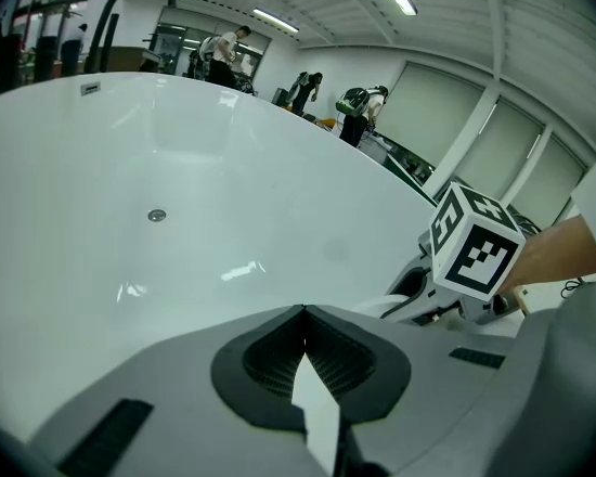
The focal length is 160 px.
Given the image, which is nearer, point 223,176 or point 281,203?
point 281,203

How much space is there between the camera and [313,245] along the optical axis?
0.418 metres

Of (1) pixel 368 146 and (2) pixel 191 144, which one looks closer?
(2) pixel 191 144

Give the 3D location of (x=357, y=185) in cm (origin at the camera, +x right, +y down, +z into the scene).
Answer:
(13.0, -11.5, 33.5)

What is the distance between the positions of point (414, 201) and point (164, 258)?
2.083ft

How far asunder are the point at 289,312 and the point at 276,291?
41.5 centimetres

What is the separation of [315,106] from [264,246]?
4.351 metres

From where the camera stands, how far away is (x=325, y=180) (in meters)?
0.392

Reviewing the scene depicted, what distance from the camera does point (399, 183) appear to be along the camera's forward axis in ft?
0.896

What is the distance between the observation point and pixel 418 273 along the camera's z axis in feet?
0.630

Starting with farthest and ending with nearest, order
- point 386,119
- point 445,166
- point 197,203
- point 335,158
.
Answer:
1. point 386,119
2. point 445,166
3. point 197,203
4. point 335,158

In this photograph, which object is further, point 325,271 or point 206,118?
point 206,118

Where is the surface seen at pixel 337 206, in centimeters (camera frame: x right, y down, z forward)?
(9.3, -7.5, 37.1)

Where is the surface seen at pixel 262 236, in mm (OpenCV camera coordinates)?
(-122, -5, 559)

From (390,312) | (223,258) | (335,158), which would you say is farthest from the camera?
(223,258)

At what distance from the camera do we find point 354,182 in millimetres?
339

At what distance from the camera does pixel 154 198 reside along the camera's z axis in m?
0.515

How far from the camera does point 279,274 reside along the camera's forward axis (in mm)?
500

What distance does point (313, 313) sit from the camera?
3.87 inches

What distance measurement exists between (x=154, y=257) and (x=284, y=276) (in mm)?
393

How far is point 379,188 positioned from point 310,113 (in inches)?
174.50

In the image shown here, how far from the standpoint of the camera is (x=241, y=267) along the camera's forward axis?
1.657 feet

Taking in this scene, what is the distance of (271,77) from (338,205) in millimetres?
5896
